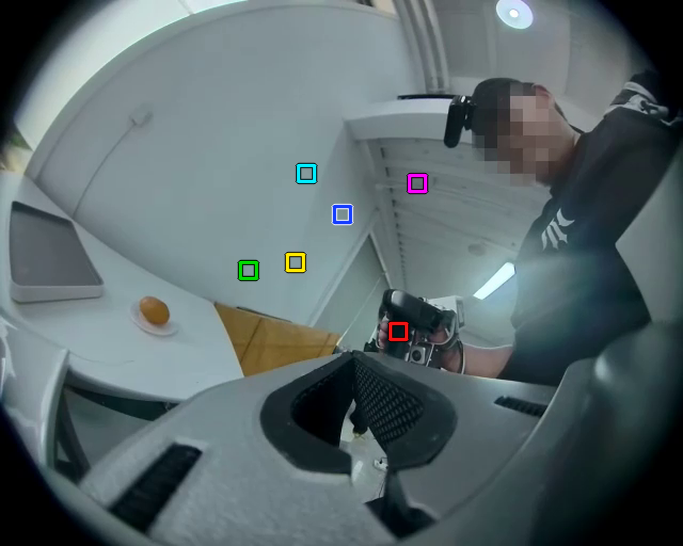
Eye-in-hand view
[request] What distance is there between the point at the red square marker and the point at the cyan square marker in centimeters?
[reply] 132
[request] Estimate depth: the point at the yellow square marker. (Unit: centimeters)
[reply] 142
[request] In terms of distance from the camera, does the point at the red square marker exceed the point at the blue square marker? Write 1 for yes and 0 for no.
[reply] 0
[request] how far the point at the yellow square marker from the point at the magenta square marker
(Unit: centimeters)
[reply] 178
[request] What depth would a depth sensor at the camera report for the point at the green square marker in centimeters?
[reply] 107
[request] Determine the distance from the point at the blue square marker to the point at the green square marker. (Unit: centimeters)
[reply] 112
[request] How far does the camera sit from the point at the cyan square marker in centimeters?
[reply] 115
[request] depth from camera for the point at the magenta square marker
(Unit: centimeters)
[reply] 180
